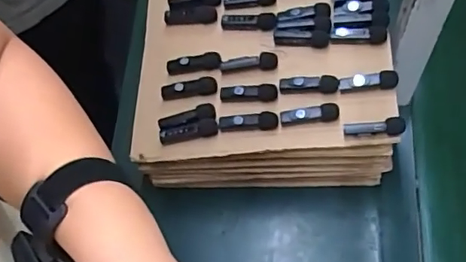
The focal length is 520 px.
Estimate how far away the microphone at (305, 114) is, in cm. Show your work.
Opposite edges: (279, 117), (339, 111)
Physical size across the view ≈ 6.7 cm
Size in the image = √((339 - 279)² + (117 - 111)²) = 60 px
Depth = focal length · physical size / size in the image = 520 · 6.7 / 60 = 58.1 cm
